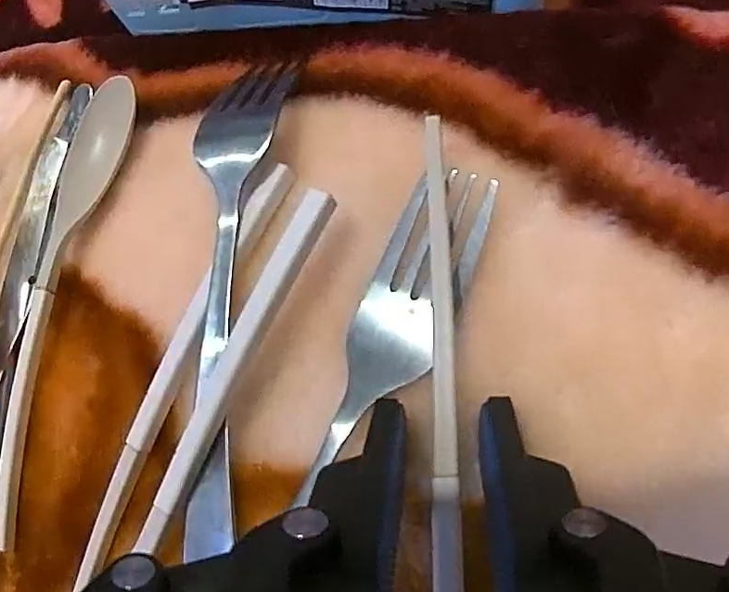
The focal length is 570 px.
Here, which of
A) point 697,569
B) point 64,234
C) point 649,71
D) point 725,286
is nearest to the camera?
point 697,569

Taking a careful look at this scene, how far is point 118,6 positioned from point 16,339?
14.5cm

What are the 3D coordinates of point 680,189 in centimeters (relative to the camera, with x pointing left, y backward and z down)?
(-7.8, -12.4, -2.6)

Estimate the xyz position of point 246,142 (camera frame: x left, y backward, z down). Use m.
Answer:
(0.034, -0.152, -0.042)

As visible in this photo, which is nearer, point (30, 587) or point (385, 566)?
point (385, 566)

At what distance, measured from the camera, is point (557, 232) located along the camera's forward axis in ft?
0.429

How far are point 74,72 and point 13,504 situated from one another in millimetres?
185

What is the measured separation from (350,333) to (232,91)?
91 millimetres

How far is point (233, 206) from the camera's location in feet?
0.496

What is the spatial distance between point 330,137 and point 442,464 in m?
0.097

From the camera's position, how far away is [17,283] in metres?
0.181

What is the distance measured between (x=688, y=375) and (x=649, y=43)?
97mm

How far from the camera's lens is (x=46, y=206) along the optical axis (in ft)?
0.614

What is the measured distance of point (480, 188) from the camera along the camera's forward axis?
0.141 metres

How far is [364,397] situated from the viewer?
0.132m

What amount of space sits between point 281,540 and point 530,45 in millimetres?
147

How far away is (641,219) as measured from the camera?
0.410 feet

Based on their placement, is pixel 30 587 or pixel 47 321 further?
pixel 47 321

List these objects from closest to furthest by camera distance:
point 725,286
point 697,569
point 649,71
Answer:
point 697,569
point 725,286
point 649,71

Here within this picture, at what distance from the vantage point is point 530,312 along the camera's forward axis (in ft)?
0.416

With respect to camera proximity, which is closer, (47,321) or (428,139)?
(428,139)

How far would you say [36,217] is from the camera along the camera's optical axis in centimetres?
18.8

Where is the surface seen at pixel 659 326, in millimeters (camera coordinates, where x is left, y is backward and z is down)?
(-66, -116, 7)
